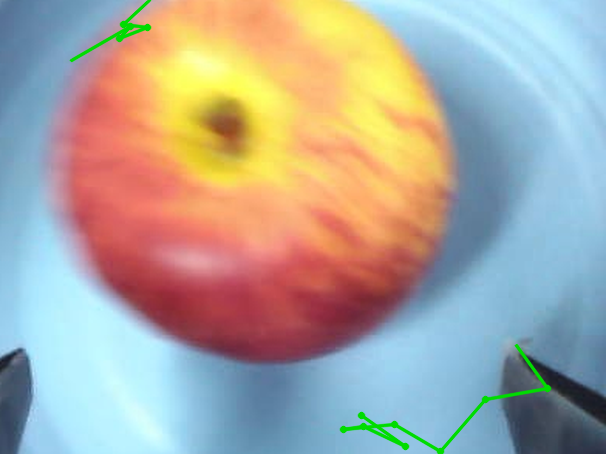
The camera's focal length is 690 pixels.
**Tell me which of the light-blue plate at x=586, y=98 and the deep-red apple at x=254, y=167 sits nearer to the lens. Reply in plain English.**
The nearer one is the deep-red apple.

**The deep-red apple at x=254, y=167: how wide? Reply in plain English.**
Around 6.8 centimetres across.

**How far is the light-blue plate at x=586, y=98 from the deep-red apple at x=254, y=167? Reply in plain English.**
They're about 10.5 centimetres apart.

